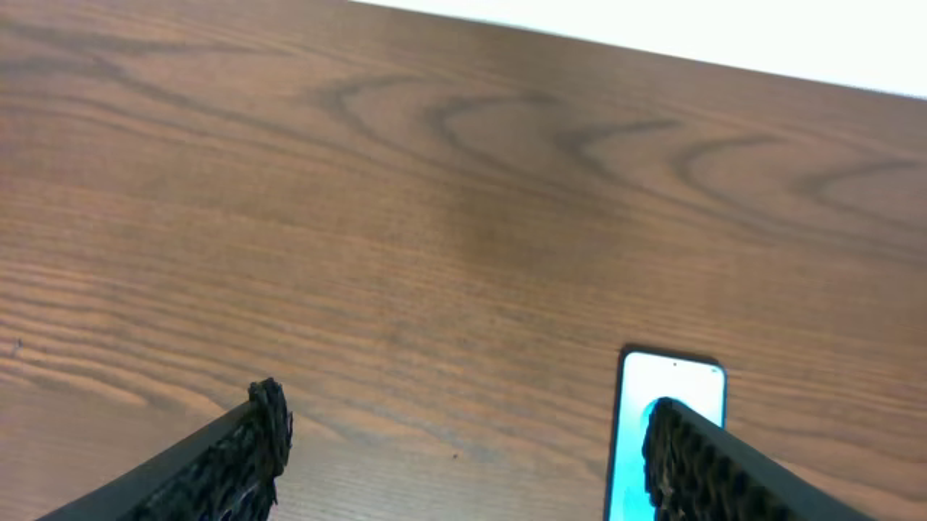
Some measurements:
measured fingertip distance to the phone = 0.276m
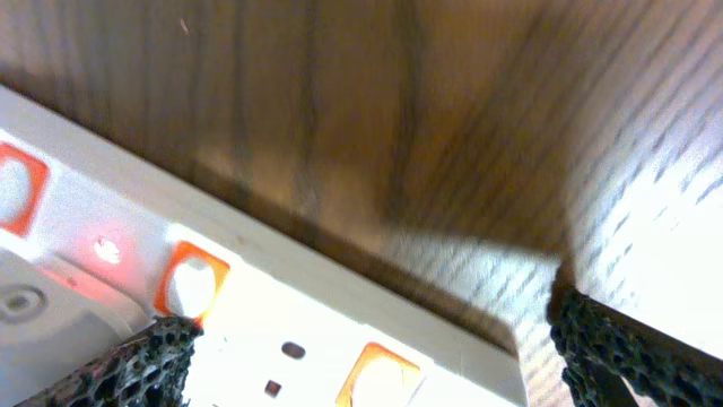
measured fingertip distance to the white socket near x=192, y=286 = 0.045m
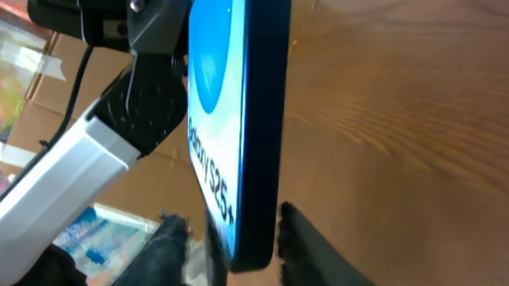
measured fingertip distance to the phone = 0.066m
